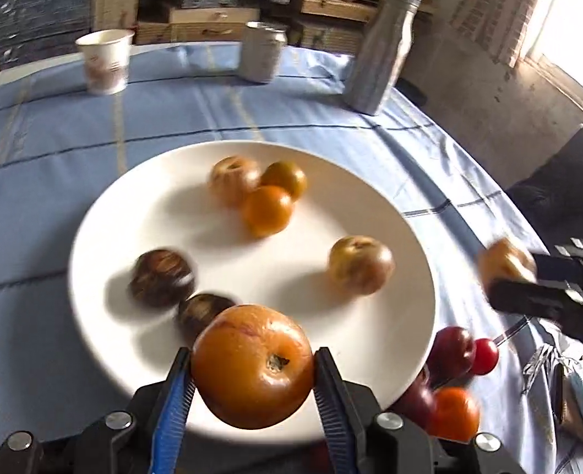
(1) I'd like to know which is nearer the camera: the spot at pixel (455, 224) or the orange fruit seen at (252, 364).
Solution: The orange fruit seen at (252, 364)
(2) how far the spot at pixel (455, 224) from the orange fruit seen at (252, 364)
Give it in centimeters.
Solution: Roughly 34.2 centimeters
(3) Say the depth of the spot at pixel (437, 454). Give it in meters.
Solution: Roughly 0.067 meters
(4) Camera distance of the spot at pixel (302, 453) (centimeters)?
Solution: Roughly 17.8 centimeters
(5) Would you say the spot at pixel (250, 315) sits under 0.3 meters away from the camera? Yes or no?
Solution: Yes
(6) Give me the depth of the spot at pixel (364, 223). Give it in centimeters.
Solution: Roughly 29.1 centimeters
